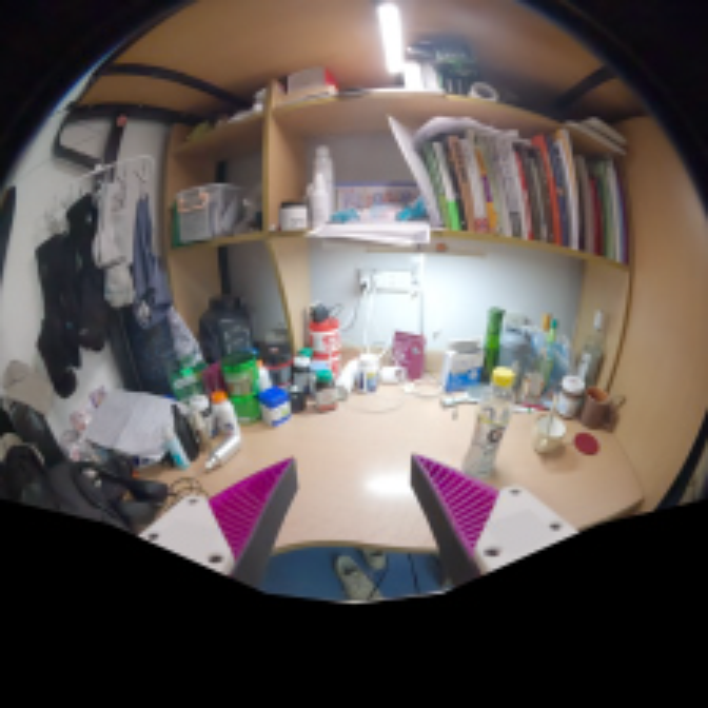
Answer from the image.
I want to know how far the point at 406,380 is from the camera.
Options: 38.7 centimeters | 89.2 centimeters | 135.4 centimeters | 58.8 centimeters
89.2 centimeters

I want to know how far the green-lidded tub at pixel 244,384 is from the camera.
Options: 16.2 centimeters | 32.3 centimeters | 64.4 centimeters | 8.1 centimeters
64.4 centimeters

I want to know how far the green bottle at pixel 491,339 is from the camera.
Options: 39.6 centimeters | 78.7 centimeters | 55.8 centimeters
78.7 centimeters

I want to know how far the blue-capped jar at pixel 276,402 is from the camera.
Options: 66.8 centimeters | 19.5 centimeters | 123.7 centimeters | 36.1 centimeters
66.8 centimeters

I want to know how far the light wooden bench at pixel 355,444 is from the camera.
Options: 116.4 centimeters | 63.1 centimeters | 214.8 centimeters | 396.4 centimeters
63.1 centimeters

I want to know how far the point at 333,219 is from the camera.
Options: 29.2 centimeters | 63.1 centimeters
63.1 centimeters

